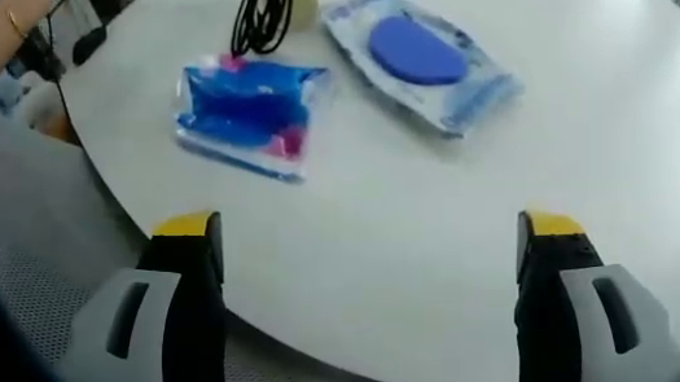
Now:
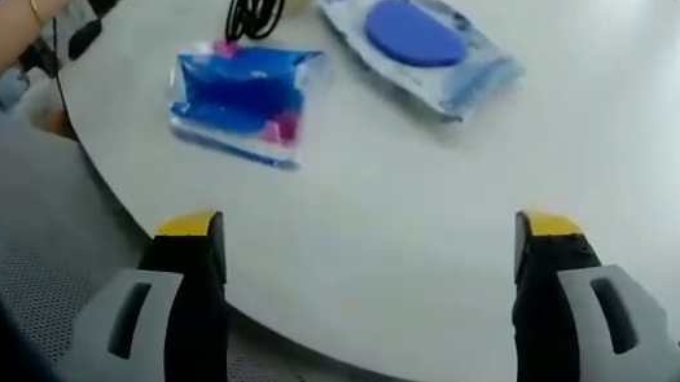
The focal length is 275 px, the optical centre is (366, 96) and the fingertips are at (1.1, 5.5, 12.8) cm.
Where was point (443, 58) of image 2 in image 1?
[445, 76]
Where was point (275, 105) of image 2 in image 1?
[280, 120]
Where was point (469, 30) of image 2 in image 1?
[470, 47]
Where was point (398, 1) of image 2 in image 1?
[401, 19]
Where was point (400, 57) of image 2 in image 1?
[403, 75]
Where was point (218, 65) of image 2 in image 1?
[225, 80]
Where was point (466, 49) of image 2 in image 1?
[468, 67]
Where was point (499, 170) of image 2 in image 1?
[498, 184]
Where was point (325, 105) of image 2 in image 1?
[330, 120]
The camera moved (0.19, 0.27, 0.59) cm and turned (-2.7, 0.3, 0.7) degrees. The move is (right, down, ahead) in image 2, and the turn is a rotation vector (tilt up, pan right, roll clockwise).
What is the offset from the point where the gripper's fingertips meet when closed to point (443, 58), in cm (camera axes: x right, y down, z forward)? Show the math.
Match in image 1: (445, 76)
Lens distortion: small
Without the rotation = (445, 76) rotated by (2.7, -0.3, -0.7) degrees = (443, 62)
Parallax in y = 62 - 58 = 4 px, too small to triangulate
Depth ≈ 23.0 cm
Right of the camera ≈ 6.6 cm
Down from the camera ≈ -3.2 cm
From the fingertips = (right, down, depth) - fingertips = (6.6, -3.2, 23.0) - (1.1, 5.5, 12.8) = (5.5, -8.7, 10.2) cm
Would the fingertips close on that exact spot? no
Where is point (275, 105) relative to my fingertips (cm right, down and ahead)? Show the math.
Match in image 1: (280, 120)
Lens distortion: small
Without the rotation = (280, 120) rotated by (2.7, -0.3, -0.7) degrees = (279, 108)
Parallax in x = 279 - 275 = 4 px, too small to triangulate
Depth ≈ 20.0 cm
Right of the camera ≈ -6.9 cm
Down from the camera ≈ 0.7 cm
From the fingertips = (right, down, depth) - fingertips = (-6.9, 0.7, 20.0) - (1.1, 5.5, 12.8) = (-8.0, -4.8, 7.2) cm
Would the fingertips close on that exact spot? no
